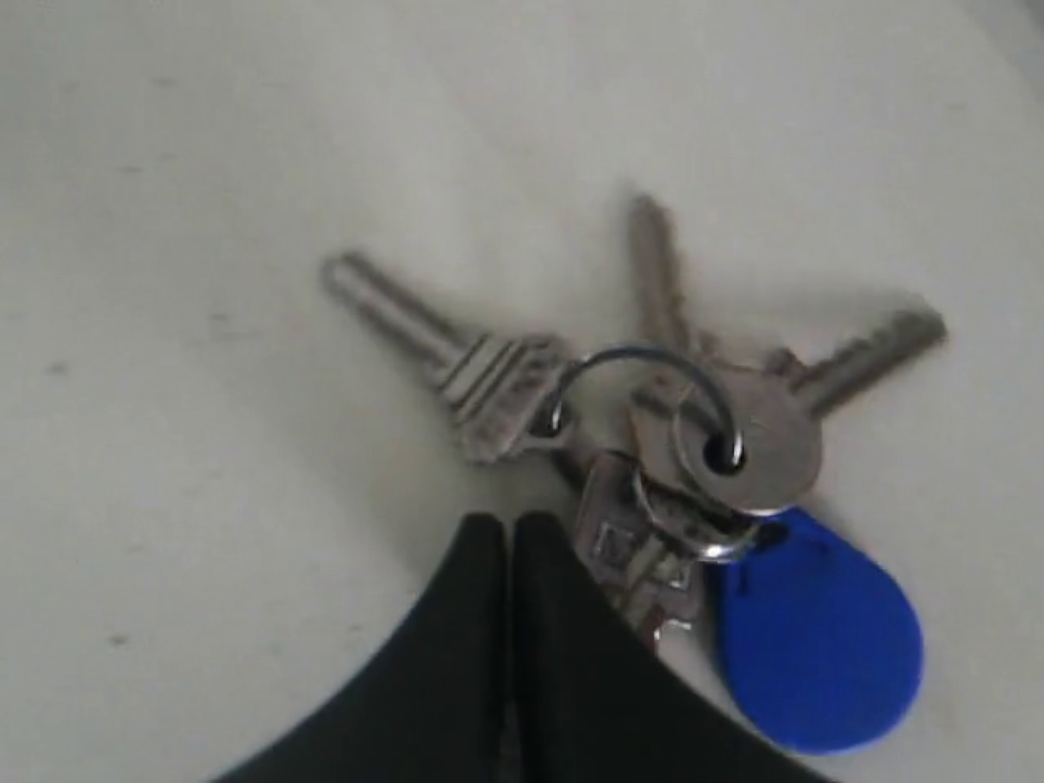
### From this photo, how wide is the round blue fob?
About 0.030 m

### Estimate depth: the round blue fob.
About 0.120 m

